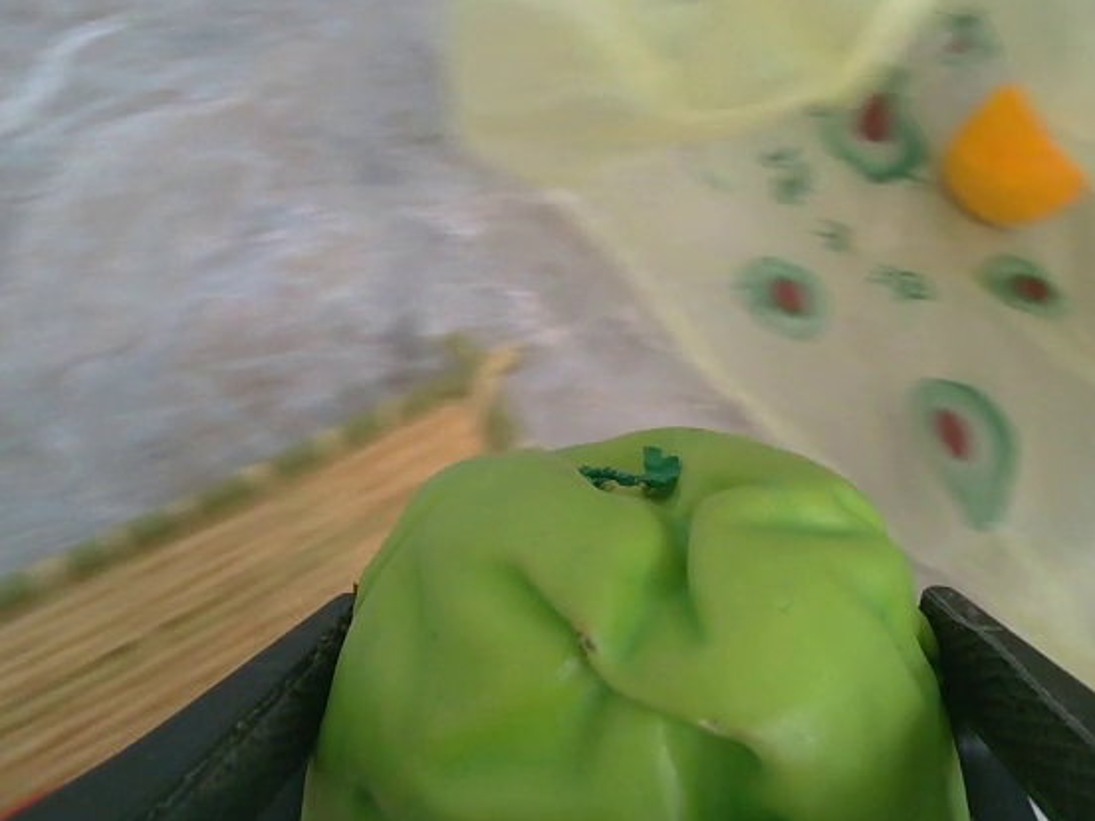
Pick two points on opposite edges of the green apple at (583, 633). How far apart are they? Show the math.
Actual size ≈ 6.4 cm
Edges: (348, 633), (931, 633)
Size in pixels = 931 − 348 = 583 px
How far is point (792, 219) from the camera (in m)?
0.335
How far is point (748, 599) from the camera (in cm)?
7.4
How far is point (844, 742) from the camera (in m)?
0.068
